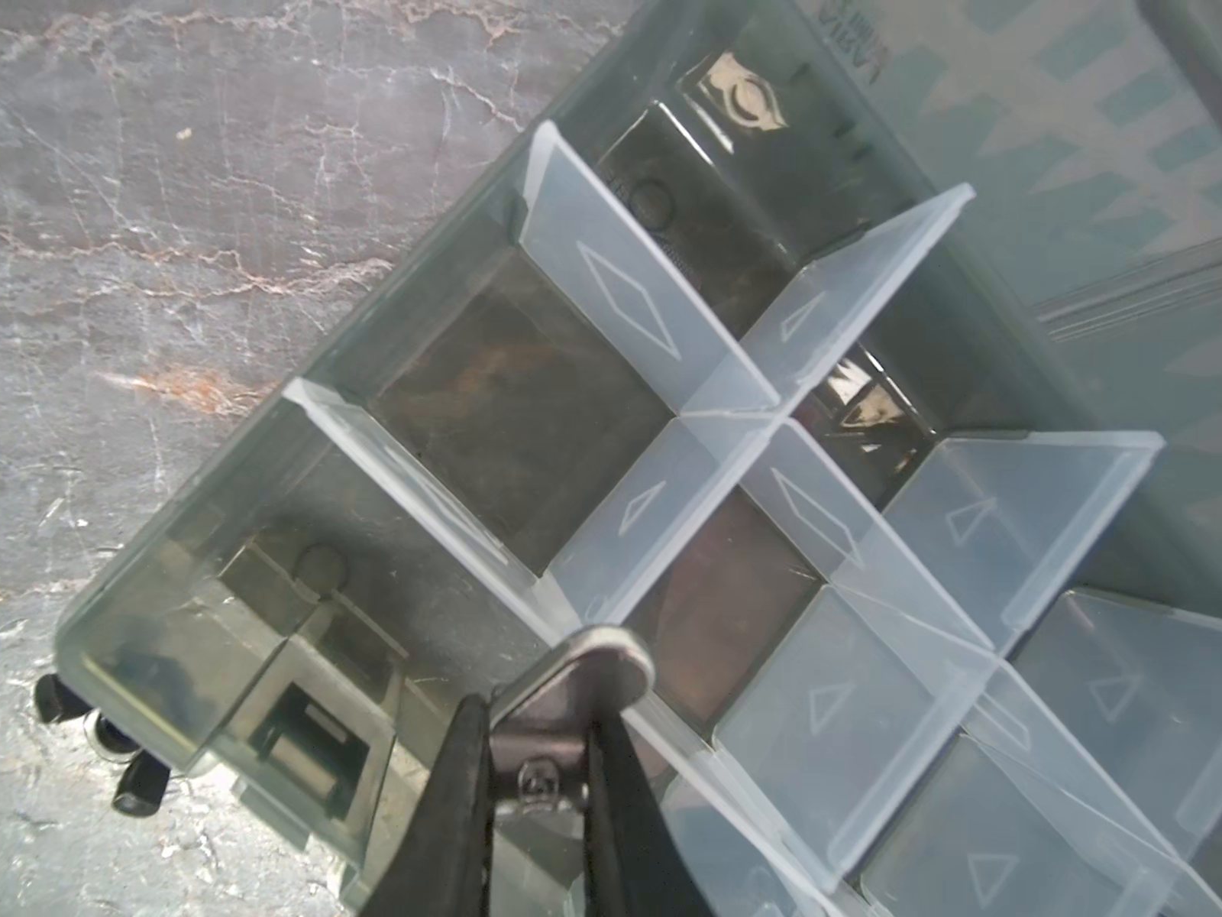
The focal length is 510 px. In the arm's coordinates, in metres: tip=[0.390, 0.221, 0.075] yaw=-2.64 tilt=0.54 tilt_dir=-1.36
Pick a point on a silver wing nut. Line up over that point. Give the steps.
Silver wing nut: at (579, 666)
Where the gripper would land: (542, 737)
Offset right in the image ≈ 0.003 m
Offset up in the image ≈ 0.018 m
Image right, in the arm's axes = (cos(yaw), sin(yaw)) = (cos(-2.64), sin(-2.64)) = (-0.877, -0.481)
Image up, in the arm's axes = (-sin(yaw), cos(yaw)) = (0.481, -0.877)
Move = offset right × image right + offset up × image up = 0.003 × (-0.877, -0.481) + 0.018 × (0.481, -0.877) = (0.006, -0.017) m
Target = tip + move = (0.390, 0.221) + (0.006, -0.017) = (0.396, 0.204) m
Distance to move = √(0.006² + (-0.017)²) = 0.018 m
Lined up already (within 0.02 m)? 0.018 < 0.02, so yes
